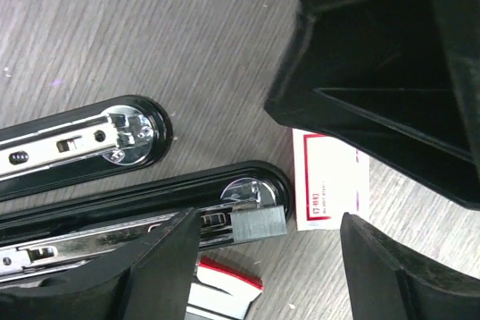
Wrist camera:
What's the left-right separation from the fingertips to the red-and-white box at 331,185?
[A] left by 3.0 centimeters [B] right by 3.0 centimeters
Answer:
B
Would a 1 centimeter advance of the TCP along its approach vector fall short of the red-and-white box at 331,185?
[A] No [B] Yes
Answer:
B
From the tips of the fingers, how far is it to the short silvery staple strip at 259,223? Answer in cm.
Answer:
1.1 centimeters.
